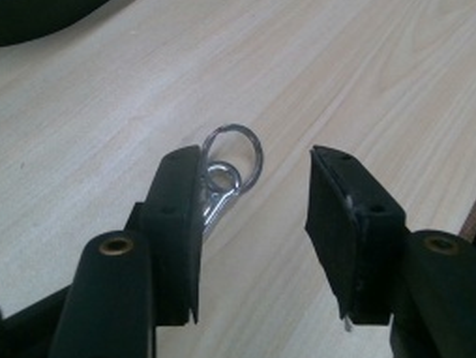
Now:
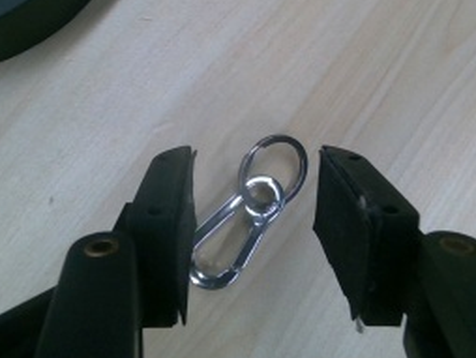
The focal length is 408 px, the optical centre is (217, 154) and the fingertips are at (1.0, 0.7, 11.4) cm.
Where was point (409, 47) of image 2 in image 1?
[350, 84]
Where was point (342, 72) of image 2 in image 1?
[294, 94]
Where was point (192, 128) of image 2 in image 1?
[163, 120]
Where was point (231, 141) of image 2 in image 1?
[197, 133]
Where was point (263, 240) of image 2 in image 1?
[220, 224]
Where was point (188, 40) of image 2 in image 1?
[166, 54]
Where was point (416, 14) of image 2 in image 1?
[355, 61]
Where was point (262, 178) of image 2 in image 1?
[223, 165]
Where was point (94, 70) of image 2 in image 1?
[83, 64]
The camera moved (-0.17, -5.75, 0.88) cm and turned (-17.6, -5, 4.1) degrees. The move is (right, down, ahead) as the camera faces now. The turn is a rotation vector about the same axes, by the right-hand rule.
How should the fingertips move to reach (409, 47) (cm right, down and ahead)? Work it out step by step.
Match in image 1: (350, 84)
Lens distortion: small
With the camera's turn undone = (350, 84) rotated by (17.6, 5, -4.1) degrees = (398, -75)
Disparity in y = -75 - 47 = -122 px
Pixels from centre = -75 - 154 = -229 px
Depth = (focal length * move down - pixels from centre * move ahead) / disparity = (408 * (-5.75) - (-229) * 0.88) / (-122) = (-2346 - (-201.52)) / (-122) = -2144.48 / (-122) = 17.6 cm
Right of the camera = (x - centre x) * depth / focal length = (409 - 217) * 17.6 / 408 = 8.3 cm
Down from the camera = (y - centre y) * depth / focal length = (47 - 154) * 17.6 / 408 = -4.6 cm
Offset = (right, down, depth) - fingertips = (8.3, -4.6, 17.6) - (1.0, 0.7, 11.4) = (7.3, -5.3, 6.2) cm
Between the fingers? no
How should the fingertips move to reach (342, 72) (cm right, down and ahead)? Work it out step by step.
Match in image 1: (294, 94)
Lens distortion: small
With the camera's turn undone = (294, 94) rotated by (17.6, 5, -4.1) degrees = (332, -55)
Disparity in y = -55 - 72 = -127 px
Pixels from centre = -55 - 154 = -209 px
Depth = (focal length * move down - pixels from centre * move ahead) / disparity = (408 * (-5.75) - (-209) * 0.88) / (-127) = (-2346 - (-183.92)) / (-127) = -2162.08 / (-127) = 17.0 cm
Right of the camera = (x - centre x) * depth / focal length = (342 - 217) * 17.0 / 408 = 5.2 cm
Down from the camera = (y - centre y) * depth / focal length = (72 - 154) * 17.0 / 408 = -3.4 cm
Offset = (right, down, depth) - fingertips = (5.2, -3.4, 17.0) - (1.0, 0.7, 11.4) = (4.2, -4.1, 5.6) cm
Between the fingers? no
